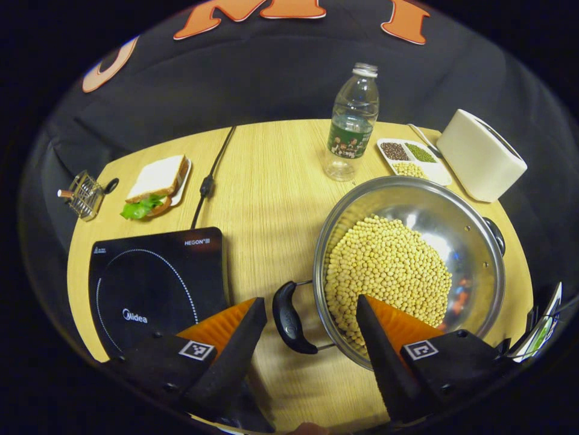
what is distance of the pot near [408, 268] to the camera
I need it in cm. Estimated at 20.7 centimetres.
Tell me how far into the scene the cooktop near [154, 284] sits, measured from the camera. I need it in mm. 173 millimetres, roughly.
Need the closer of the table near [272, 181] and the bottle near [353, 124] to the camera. Going with the bottle.
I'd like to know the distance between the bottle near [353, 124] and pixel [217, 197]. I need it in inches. Looks like 9.5 inches.
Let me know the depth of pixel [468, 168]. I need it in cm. Around 26.1 centimetres.
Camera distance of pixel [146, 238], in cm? Its depth is about 20.8 centimetres.
